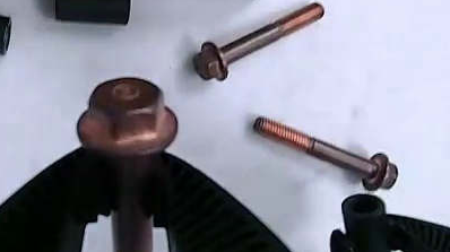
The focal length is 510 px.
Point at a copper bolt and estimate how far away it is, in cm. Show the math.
Position in the image: (379, 172)
Endpoints: (272, 120), (395, 181)
Span in the image = sqrt((395 - 272)^2 + (181 - 120)^2) = 137 px
Real span: about 7.5 cm
Distance = focal length * real span / span in the image = 510 * 7.5 / 137 = 27.9 cm
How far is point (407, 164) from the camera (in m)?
0.280
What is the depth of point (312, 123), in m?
0.273
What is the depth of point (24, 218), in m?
0.105
